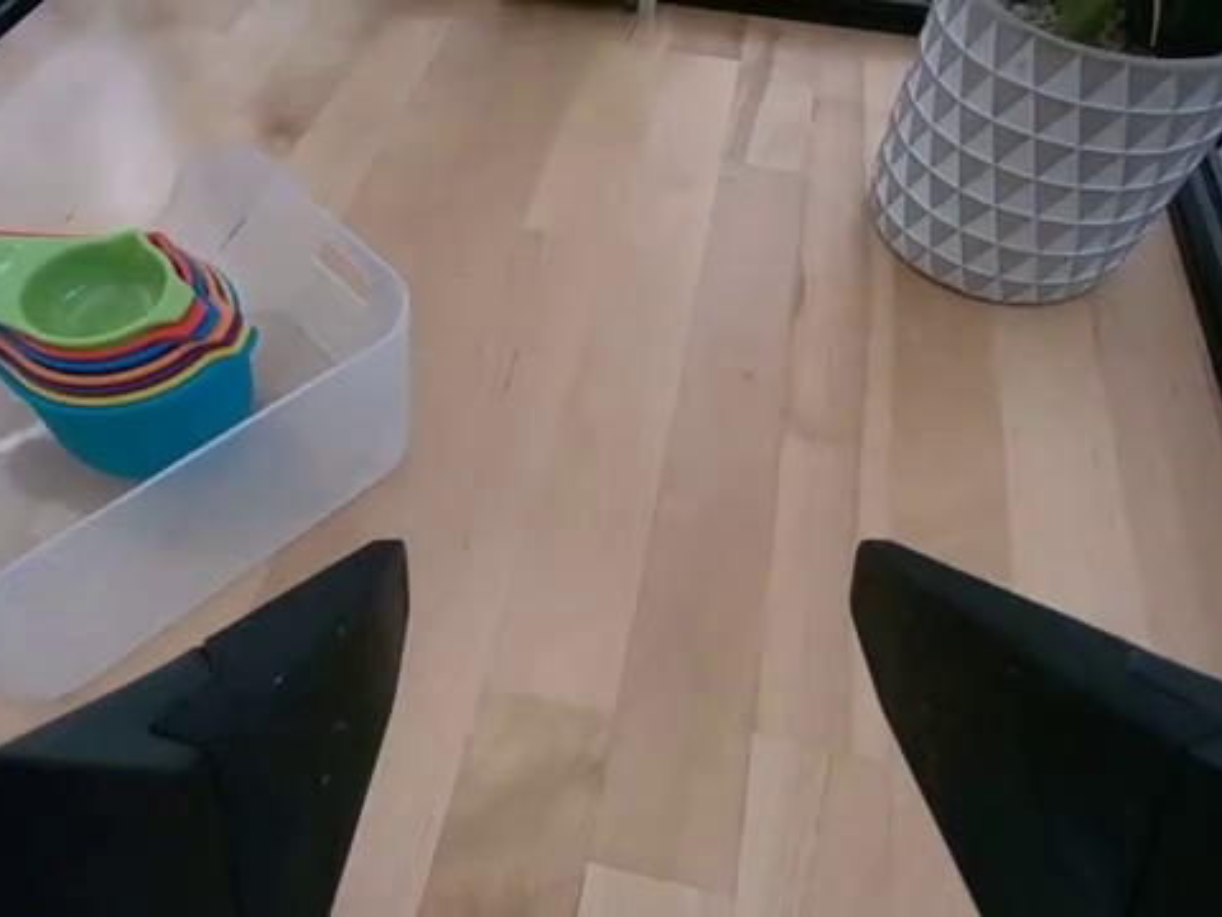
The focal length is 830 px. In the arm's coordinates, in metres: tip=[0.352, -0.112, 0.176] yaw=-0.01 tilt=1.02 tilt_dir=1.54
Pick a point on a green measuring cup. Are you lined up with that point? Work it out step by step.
Green measuring cup: at (77, 291)
Where the gripper would land if lowered vertically: (570, 874)
Gap right in the picture ≈ -0.183 m
Gap up in the picture ≈ 0.179 m
Picture right, in the arm's axes = (cos(yaw), sin(yaw)) = (cos(-0.01), sin(-0.01)) = (1.000, -0.010)
Picture up, in the arm's axes = (-sin(yaw), cos(yaw)) = (0.010, 1.000)
Move = gap right × picture right + gap up × picture up = -0.183 × (1.000, -0.010) + 0.179 × (0.010, 1.000) = (-0.181, 0.181) m
Target = tip + move = (0.352, -0.112) + (-0.181, 0.181) = (0.171, 0.069) m
Distance to move = √((-0.181)² + 0.181²) = 0.256 m
Lined up (within 0.02 m)? 0.256 ≥ 0.02, so no
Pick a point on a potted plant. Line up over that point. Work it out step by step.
Potted plant: at (1073, 98)
Where the gripper would land if lowered vertically: (570, 874)
Gap right in the picture ≈ 0.194 m
Gap up in the picture ≈ 0.252 m
Picture right, in the arm's axes = (cos(yaw), sin(yaw)) = (cos(-0.01), sin(-0.01)) = (1.000, -0.010)
Picture up, in the arm's axes = (-sin(yaw), cos(yaw)) = (0.010, 1.000)
Move = gap right × picture right + gap up × picture up = 0.194 × (1.000, -0.010) + 0.252 × (0.010, 1.000) = (0.197, 0.250) m
Target = tip + move = (0.352, -0.112) + (0.197, 0.250) = (0.549, 0.138) m
Distance to move = √(0.197² + 0.250²) = 0.318 m
Lined up before moving (within 0.02 m)? 0.318 ≥ 0.02, so no
